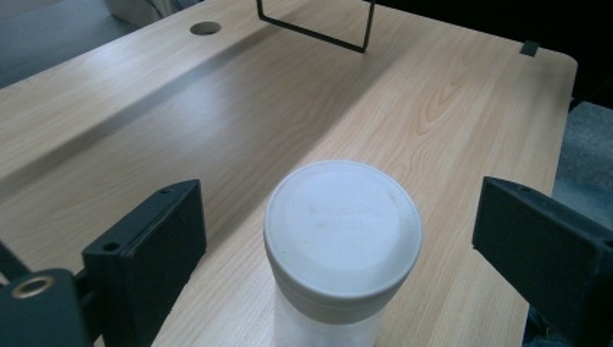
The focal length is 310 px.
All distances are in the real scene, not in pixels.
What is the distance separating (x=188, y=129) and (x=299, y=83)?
155 mm

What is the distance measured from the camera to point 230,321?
0.707ft

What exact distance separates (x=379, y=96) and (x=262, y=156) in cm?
17.3

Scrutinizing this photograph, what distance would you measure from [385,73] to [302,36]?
15.6 centimetres

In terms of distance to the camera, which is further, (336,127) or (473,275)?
(336,127)

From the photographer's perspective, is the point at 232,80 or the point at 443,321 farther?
the point at 232,80

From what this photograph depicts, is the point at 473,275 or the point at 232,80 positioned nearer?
the point at 473,275

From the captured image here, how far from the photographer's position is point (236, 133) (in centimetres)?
34.5

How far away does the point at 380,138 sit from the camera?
1.120ft

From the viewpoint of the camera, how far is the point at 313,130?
0.350 meters

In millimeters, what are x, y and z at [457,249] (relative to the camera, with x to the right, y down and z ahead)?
(122, 61, 253)

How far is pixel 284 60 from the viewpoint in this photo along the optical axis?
452 mm

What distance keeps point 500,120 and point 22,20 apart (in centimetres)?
236.1

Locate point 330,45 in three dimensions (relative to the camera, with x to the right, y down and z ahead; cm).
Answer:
(3.6, -19.8, 48.4)

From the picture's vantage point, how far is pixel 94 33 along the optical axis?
1644 millimetres

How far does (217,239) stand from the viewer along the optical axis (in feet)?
0.847

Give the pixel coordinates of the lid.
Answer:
[343,229]

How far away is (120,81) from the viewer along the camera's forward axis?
1.342ft
